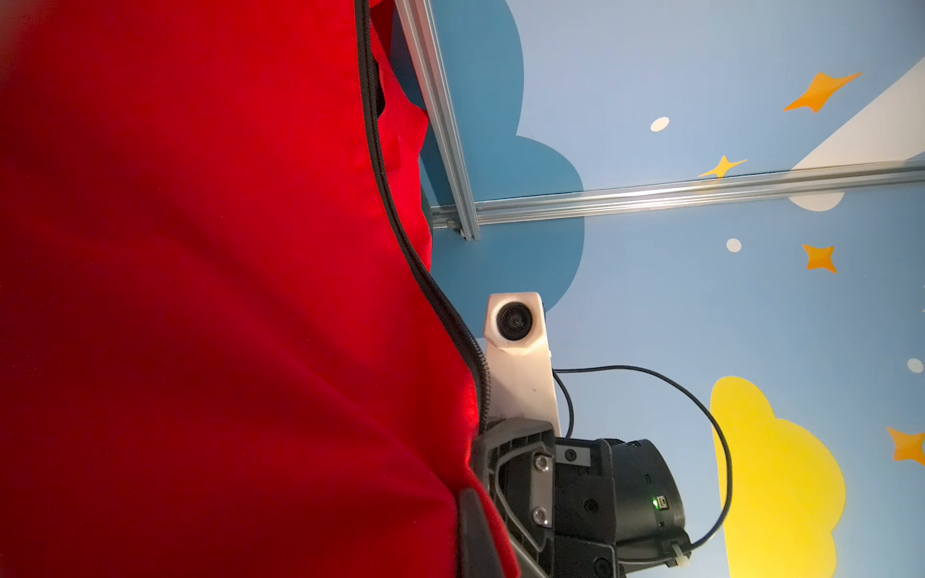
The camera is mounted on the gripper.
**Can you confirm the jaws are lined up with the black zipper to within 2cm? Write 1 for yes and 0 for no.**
0

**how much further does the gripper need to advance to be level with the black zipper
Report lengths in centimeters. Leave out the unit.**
3.1

